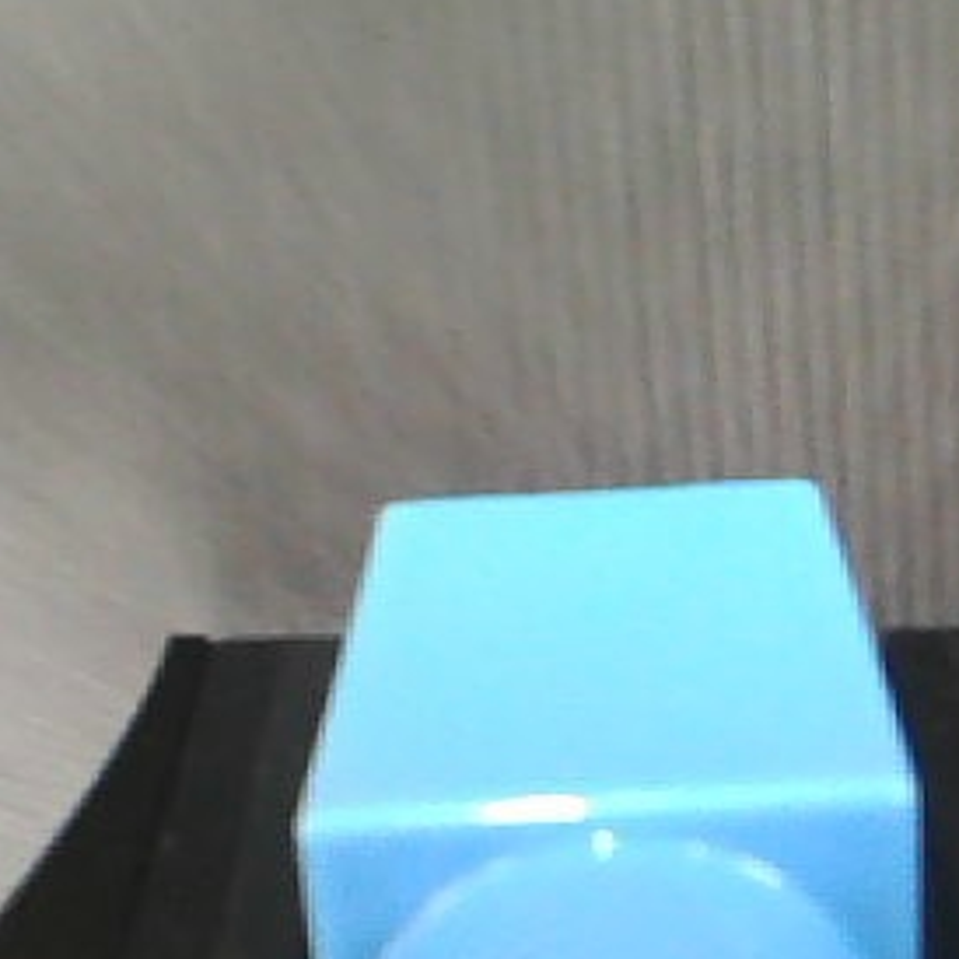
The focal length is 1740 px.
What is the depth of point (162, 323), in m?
0.135
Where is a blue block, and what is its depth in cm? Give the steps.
Pixel: (607, 817)
Endpoints: (299, 838), (915, 838)
Span in the image = 915 - 299 = 616 px
Actual span: about 2.9 cm
Depth = focal length * actual span / span in the image = 1740 * 2.9 / 616 = 8.2 cm
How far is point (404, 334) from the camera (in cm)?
13.5
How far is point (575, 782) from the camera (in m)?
0.082
